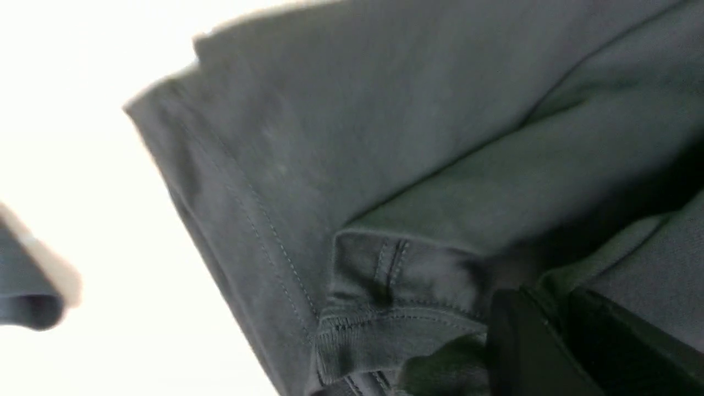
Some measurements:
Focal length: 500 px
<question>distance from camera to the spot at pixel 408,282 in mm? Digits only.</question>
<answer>154</answer>
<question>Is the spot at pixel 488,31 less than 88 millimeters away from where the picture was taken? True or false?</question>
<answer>False.</answer>
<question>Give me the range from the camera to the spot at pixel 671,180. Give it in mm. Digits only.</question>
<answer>151</answer>
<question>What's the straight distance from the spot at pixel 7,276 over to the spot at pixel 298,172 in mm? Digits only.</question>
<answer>101</answer>
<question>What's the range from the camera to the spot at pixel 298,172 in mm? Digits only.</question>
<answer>167</answer>
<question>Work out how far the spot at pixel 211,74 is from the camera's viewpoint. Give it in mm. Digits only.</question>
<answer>166</answer>
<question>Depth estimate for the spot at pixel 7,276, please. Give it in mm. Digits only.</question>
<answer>164</answer>
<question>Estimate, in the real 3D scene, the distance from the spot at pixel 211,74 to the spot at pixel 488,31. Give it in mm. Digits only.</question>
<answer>91</answer>
